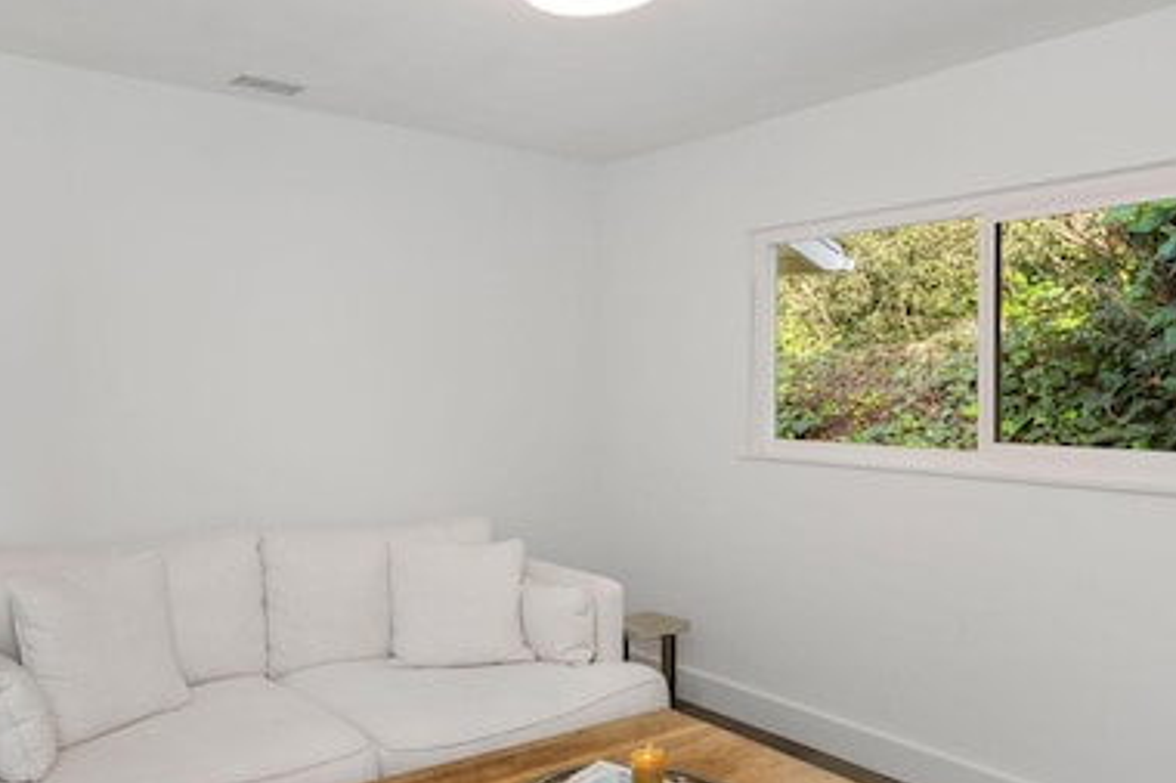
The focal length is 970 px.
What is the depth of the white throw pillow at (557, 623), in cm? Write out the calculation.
Opposite edges: (557, 583), (558, 663)
Real size ≈ 27.0 cm
Size in the image = √((558 - 557)² + (663 - 583)²) = 80 px
Distance = focal length × real size / size in the image = 970 × 27.0 / 80 = 327.4 cm
